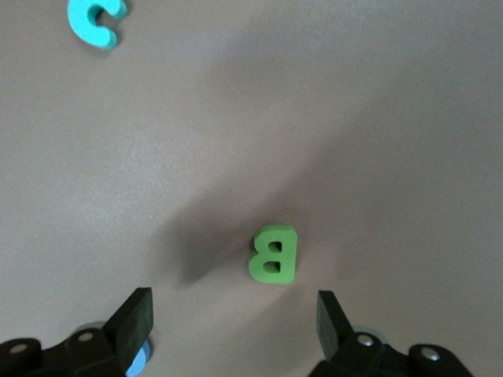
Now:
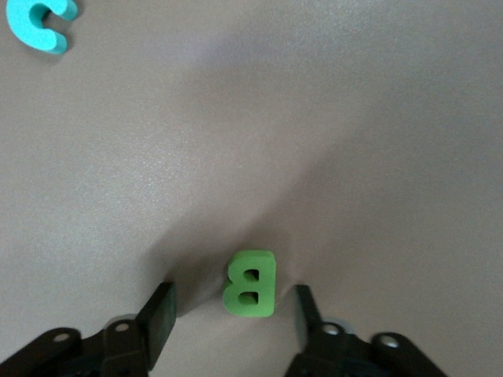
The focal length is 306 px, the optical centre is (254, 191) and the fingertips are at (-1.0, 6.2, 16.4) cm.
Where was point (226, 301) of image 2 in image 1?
[252, 269]
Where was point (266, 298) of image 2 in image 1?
[287, 267]
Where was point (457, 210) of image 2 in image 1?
[461, 193]
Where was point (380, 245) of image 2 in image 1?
[390, 222]
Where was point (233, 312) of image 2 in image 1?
[258, 279]
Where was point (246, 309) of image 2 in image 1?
[269, 276]
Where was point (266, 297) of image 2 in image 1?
[288, 266]
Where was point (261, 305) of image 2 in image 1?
[283, 273]
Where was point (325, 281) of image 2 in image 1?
[341, 254]
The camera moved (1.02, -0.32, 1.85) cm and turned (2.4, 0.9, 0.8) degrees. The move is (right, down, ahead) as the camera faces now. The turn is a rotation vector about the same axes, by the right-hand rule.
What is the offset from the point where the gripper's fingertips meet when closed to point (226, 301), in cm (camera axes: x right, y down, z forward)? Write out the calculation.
In image 1: (252, 269)
Lens distortion: small
Without the rotation = (252, 269) rotated by (-2.4, -0.9, -0.8) degrees = (248, 283)
Shift in x = 248 - 226 = 22 px
Pixels from centre = 248 - 254 = -6 px
Depth = (focal length * move right - pixels from centre * move ahead) / shift = (306 * 1.02 - (-6) * 1.85) / 22 = (312.12 - (-11.1)) / 22 = 323.22 / 22 = 14.7 cm
Right of the camera = (x - centre x) * depth / focal length = (226 - 254) * 14.7 / 306 = -1.3 cm
Down from the camera = (y - centre y) * depth / focal length = (301 - 191) * 14.7 / 306 = 5.3 cm
Offset = (right, down, depth) - fingertips = (-1.3, 5.3, 14.7) - (-1.0, 6.2, 16.4) = (-0.3, -0.9, -1.7) cm
Between the fingers? maybe
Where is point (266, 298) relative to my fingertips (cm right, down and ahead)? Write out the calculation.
In image 1: (287, 267)
Lens distortion: small
Without the rotation = (287, 267) rotated by (-2.4, -0.9, -0.8) degrees = (284, 280)
Shift in x = 284 - 266 = 18 px
Pixels from centre = 284 - 254 = 30 px
Depth = (focal length * move right - pixels from centre * move ahead) / shift = (306 * 1.02 - 30 * 1.85) / 18 = (312.12 - 55.5) / 18 = 256.62 / 18 = 14.3 cm
Right of the camera = (x - centre x) * depth / focal length = (266 - 254) * 14.3 / 306 = 0.6 cm
Down from the camera = (y - centre y) * depth / focal length = (298 - 191) * 14.3 / 306 = 5.0 cm
Offset = (right, down, depth) - fingertips = (0.6, 5.0, 14.3) - (-1.0, 6.2, 16.4) = (1.6, -1.2, -2.1) cm
Between the fingers? maybe
